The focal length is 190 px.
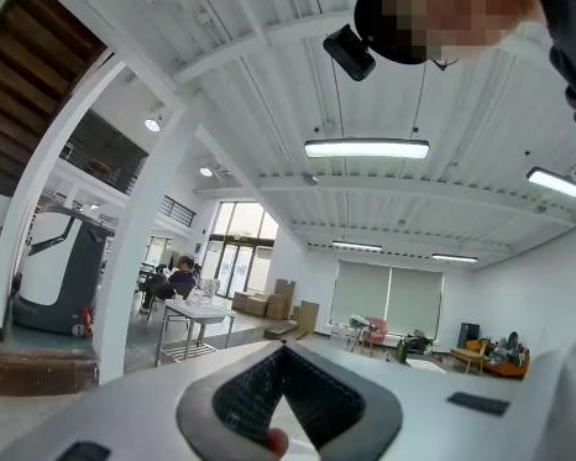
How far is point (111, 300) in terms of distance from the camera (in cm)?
99.0

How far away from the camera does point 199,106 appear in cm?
166.3

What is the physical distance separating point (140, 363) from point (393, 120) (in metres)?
3.436

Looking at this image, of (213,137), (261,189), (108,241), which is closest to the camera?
(108,241)

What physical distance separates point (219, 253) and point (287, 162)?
4.123 metres

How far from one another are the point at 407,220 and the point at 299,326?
12.790 feet

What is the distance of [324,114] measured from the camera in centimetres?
172.8

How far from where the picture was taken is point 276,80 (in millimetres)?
1470

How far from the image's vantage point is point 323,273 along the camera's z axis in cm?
499.8

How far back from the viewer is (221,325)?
113.52 inches

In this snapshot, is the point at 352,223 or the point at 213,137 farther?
the point at 352,223

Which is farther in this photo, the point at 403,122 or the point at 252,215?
the point at 252,215

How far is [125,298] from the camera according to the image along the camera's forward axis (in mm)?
1093

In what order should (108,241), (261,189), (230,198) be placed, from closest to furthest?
1. (108,241)
2. (261,189)
3. (230,198)

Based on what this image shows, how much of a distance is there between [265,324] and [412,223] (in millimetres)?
3860

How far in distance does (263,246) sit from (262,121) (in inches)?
151.00

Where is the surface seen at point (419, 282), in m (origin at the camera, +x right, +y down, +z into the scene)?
(3.514, 1.304, 4.260)

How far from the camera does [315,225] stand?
176.19 inches

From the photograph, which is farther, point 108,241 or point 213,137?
point 213,137

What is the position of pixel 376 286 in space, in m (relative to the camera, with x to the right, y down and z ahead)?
(2.365, 1.442, 4.561)

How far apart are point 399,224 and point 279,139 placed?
112.82 inches

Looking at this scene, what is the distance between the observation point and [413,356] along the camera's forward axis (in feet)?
4.281

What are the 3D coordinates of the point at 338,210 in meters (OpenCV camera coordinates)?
(0.980, -0.397, 3.616)
